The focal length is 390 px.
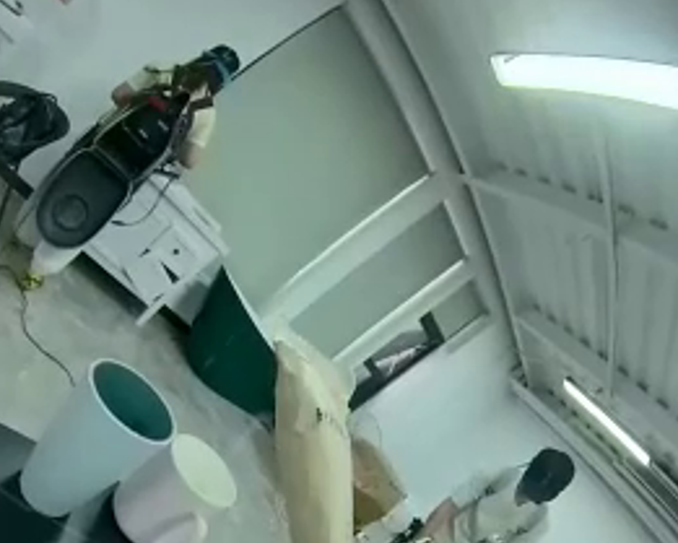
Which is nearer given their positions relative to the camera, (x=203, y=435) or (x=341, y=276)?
(x=203, y=435)

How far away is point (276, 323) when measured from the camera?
3.419m

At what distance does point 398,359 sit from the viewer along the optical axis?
459.3 centimetres

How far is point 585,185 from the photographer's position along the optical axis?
8.262 feet

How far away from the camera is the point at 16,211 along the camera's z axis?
6.878 ft

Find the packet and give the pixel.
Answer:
(310, 518)

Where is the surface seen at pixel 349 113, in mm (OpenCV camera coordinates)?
(86, -1250, 3228)

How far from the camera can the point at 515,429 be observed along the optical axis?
4.654 metres

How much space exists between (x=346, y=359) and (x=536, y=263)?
6.808 ft

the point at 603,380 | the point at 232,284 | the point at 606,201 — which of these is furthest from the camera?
the point at 603,380

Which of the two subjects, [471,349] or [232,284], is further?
[471,349]

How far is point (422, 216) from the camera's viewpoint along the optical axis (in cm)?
381.0

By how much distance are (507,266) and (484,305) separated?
2.326ft

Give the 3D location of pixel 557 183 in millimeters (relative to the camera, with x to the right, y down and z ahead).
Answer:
(1535, -703, 2784)

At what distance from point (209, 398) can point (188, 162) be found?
1563 millimetres

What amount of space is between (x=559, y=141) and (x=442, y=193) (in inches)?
50.01

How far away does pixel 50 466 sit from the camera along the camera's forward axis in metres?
0.220

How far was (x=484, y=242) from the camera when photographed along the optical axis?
161.71 inches
